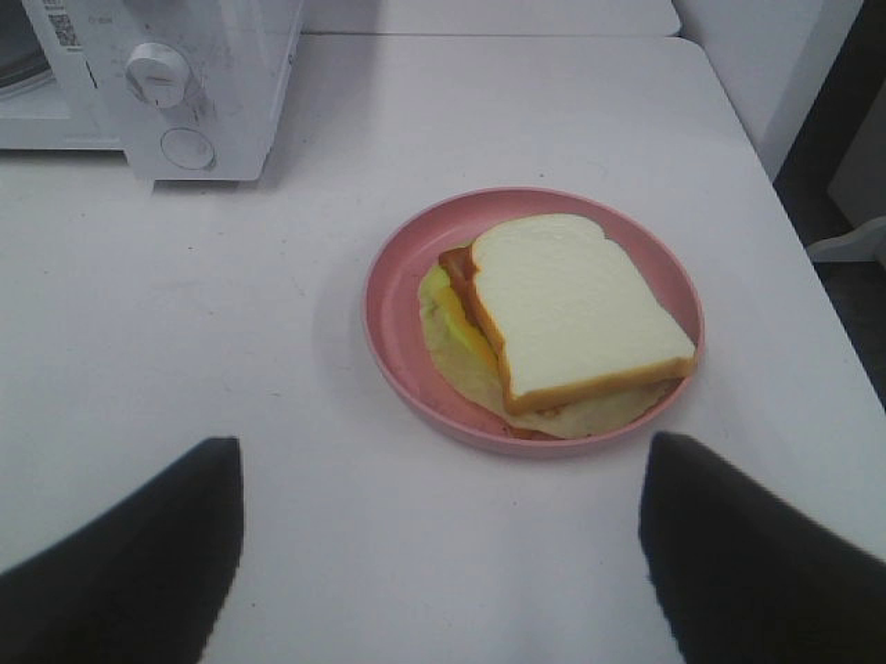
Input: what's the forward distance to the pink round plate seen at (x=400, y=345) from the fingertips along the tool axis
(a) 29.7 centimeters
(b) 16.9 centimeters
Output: a
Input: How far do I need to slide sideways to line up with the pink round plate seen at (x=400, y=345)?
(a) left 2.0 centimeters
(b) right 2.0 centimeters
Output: a
